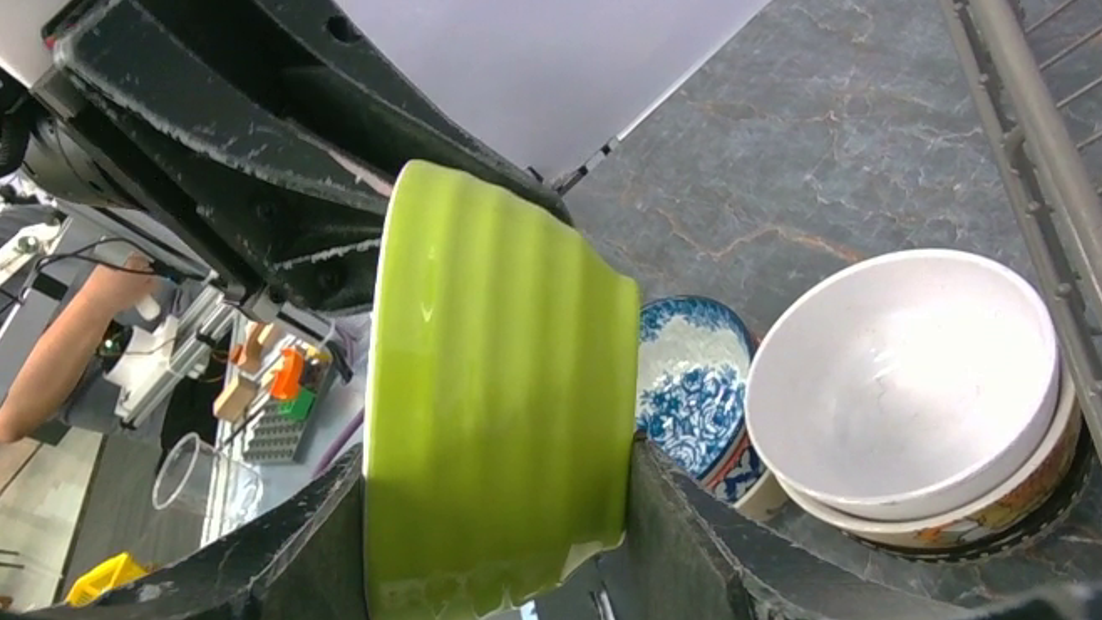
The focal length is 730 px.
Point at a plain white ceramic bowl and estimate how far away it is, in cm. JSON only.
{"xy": [903, 376], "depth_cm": 31.1}
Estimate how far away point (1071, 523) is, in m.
0.297
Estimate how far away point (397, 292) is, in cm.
12.3
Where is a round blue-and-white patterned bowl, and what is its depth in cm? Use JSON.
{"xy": [695, 339], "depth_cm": 39.1}
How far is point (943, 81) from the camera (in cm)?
44.8
